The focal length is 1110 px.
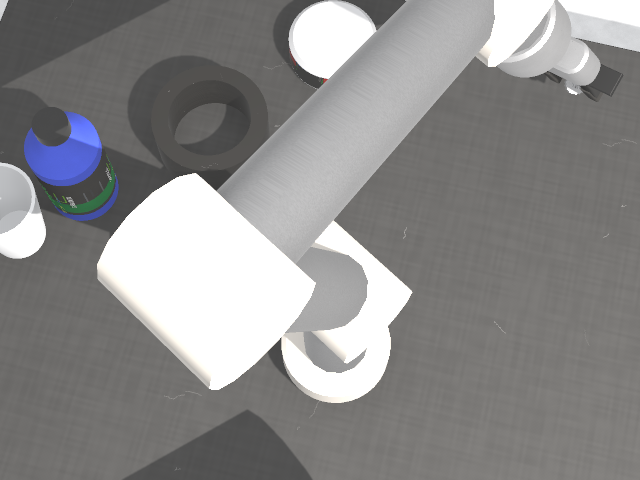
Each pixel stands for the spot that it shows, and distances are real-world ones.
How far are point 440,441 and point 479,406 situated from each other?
0.05 m

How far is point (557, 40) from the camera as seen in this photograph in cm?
80.6

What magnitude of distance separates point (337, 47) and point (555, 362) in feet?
1.17

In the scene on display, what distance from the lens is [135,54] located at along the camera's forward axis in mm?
1092

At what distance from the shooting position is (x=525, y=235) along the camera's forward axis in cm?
103.1

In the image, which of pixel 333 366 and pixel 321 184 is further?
pixel 333 366

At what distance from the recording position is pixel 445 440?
0.97m

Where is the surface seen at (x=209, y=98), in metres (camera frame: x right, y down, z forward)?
(-0.106, -0.135, 1.065)

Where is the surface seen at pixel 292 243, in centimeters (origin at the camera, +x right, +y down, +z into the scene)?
(-1.4, 0.2, 55.2)

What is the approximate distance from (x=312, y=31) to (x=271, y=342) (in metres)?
0.56

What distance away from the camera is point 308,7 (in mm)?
1072

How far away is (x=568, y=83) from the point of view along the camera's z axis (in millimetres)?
1001

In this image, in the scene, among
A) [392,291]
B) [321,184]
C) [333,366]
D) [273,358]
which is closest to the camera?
[321,184]

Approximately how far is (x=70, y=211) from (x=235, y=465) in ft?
0.90

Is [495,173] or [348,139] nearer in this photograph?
[348,139]

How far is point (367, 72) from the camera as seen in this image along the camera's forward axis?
62.2cm

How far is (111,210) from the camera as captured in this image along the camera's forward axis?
1.04m
